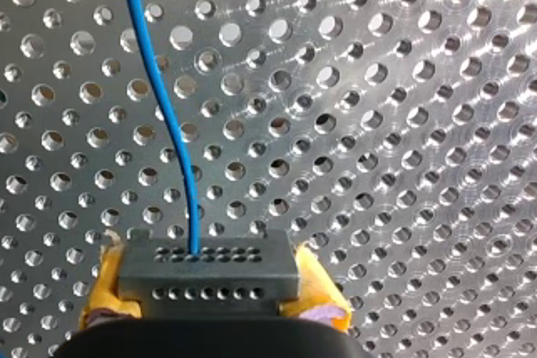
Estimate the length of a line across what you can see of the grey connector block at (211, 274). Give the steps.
True span: about 4.2 cm
Edges: (119, 274), (296, 274)
Span in pixels = 296 - 119 = 177 px
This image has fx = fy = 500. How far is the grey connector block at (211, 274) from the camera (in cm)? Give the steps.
Depth = focal length * true span / span in pixels = 500 * 4.2 / 177 = 11.9 cm
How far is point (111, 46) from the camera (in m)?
0.205
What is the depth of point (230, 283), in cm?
12.0
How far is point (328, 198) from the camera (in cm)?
23.9
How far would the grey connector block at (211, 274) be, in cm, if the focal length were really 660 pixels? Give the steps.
Depth = focal length * true span / span in pixels = 660 * 4.2 / 177 = 15.7 cm
